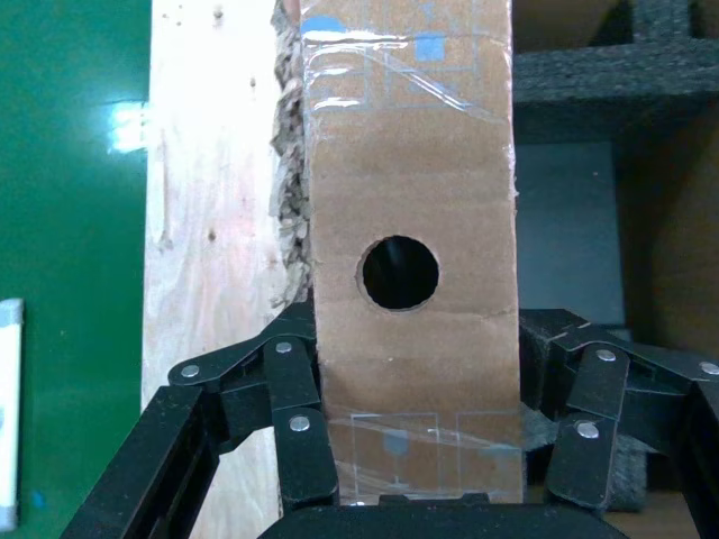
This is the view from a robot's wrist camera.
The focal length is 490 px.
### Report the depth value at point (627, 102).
about 37.6 centimetres

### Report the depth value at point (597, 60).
about 36.8 centimetres

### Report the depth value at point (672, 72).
about 35.9 centimetres

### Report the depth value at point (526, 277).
about 44.4 centimetres

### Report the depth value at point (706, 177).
about 38.8 centimetres

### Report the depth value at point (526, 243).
about 44.7 centimetres

